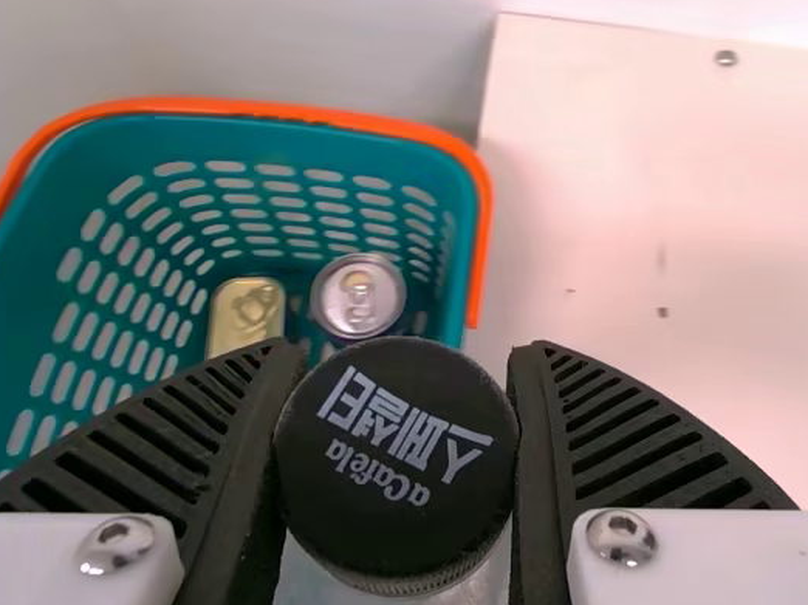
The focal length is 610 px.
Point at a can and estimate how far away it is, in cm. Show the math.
Position in the image: (246, 304)
Edges: (211, 317), (284, 317)
Apparent span = 284 - 211 = 73 px
Real span ≈ 5.6 cm
Distance from the camera = focal length * real span / apparent span = 610 * 5.6 / 73 = 46.8 cm
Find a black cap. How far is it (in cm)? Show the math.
Position in the image: (398, 430)
Edges: (397, 338), (397, 593)
Apparent span = 593 - 338 = 255 px
Real span ≈ 4.0 cm
Distance from the camera = focal length * real span / apparent span = 610 * 4.0 / 255 = 9.6 cm
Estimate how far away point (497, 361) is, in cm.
35.9
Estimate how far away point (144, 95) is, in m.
0.582
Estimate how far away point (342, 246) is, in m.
0.484
